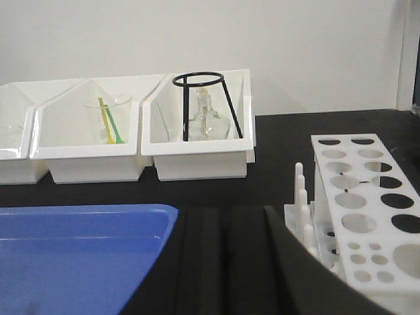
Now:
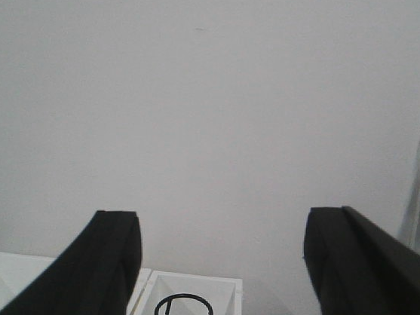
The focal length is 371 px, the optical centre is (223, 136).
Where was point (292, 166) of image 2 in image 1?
out of view
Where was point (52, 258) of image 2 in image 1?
[73, 82]
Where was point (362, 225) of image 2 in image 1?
on the gripper
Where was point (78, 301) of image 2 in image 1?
on the gripper
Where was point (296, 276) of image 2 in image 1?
[302, 68]
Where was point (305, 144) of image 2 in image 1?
out of view
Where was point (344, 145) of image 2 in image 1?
out of view
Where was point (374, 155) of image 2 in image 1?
out of view
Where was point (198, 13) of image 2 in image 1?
out of view
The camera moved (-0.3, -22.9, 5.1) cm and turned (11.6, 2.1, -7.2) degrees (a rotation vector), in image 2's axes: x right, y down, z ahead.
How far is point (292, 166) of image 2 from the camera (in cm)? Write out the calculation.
Same point in image 1: out of view, so can't triangulate
Estimated depth: about 66.8 cm
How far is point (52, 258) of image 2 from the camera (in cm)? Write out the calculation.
Same point in image 1: (73, 82)
Lens distortion: small
With the camera's turn undone = (73, 82) rotated by (-11.6, -2.1, 7.2) degrees = (62, 138)
Disparity in y = 138 - 258 = -120 px
Pixels from centre = 138 - 136 = 2 px
Depth = (focal length * move down - pixels from centre * move ahead) / disparity = (371 * (-22.9) - 2 * 5.1) / (-120) = (-8495.9 - 10.2) / (-120) = -8506.1 / (-120) = 70.9 cm
